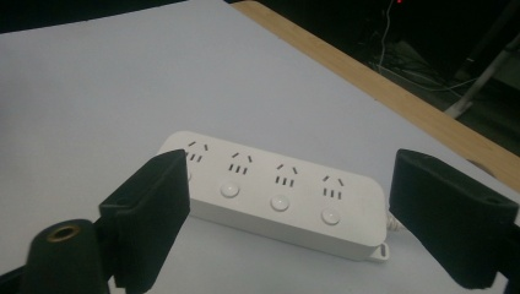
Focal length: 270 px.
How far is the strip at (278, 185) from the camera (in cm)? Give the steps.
Real size ~ 7.4 cm
Endpoints: (265, 236), (286, 155)
Apparent size = sqrt((286 - 265)**2 + (236 - 155)**2) = 84 px
Distance from the camera = focal length * real size / apparent size = 270 * 7.4 / 84 = 23.8 cm
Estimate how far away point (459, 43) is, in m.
1.48
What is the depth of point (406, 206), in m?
0.09
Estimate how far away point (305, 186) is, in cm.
23.0
